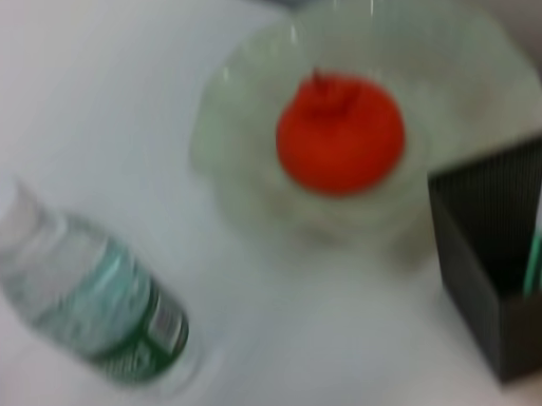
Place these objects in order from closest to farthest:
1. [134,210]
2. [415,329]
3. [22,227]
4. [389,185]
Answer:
[22,227] < [415,329] < [389,185] < [134,210]

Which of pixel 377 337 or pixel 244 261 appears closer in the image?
pixel 377 337

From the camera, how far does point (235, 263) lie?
422 mm

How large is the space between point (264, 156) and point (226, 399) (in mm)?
166

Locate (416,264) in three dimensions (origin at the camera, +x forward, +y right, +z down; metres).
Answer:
(0.384, 0.088, 0.037)

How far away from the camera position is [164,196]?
47.3 cm

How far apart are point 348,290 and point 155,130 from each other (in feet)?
0.726

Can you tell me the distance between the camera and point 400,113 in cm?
41.9

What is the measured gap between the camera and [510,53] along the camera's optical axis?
15.32 inches

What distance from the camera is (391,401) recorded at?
13.53 inches

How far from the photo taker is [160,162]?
0.494m

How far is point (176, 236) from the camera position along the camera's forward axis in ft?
1.471

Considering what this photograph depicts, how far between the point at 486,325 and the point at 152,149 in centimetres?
30.1

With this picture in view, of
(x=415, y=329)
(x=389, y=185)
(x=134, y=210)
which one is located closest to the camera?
(x=415, y=329)

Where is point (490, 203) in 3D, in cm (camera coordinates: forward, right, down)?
(31.2, 10.7, 0.0)

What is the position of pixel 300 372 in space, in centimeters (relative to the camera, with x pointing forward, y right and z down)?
(36.7, 1.7, 9.7)

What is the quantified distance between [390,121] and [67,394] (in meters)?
0.263

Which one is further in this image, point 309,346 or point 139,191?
point 139,191

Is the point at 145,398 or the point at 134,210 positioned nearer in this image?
the point at 145,398

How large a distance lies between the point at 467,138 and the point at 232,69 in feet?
0.557

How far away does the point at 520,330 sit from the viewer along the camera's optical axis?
0.276 meters

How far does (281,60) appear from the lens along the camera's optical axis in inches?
18.32

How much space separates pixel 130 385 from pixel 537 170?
0.785ft
